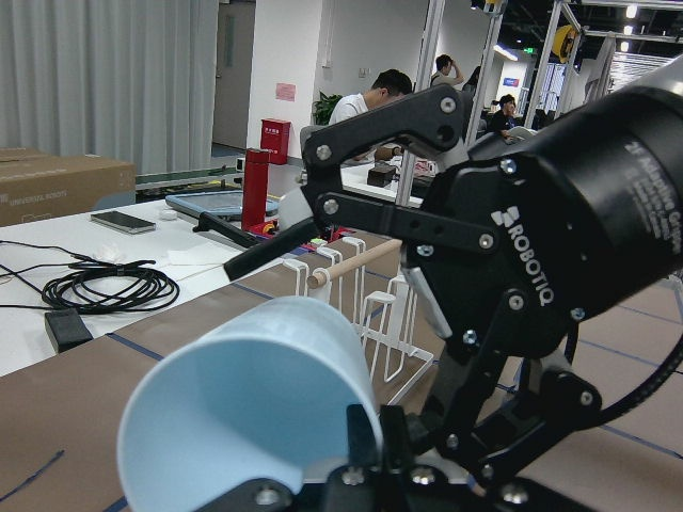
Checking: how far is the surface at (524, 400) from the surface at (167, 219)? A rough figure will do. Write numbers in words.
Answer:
one thousand three hundred six millimetres
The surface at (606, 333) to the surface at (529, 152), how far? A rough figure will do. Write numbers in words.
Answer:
eight hundred fourteen millimetres
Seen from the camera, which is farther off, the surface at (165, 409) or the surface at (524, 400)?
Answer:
the surface at (524, 400)
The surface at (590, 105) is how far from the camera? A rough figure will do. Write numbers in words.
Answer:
one hundred ninety millimetres
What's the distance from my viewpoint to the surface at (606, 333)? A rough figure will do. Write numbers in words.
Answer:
eight hundred sixty-nine millimetres
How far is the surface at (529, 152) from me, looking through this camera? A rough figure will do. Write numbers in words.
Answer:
one hundred seventy-eight millimetres
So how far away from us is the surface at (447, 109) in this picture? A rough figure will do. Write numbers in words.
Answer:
one hundred seventy-eight millimetres
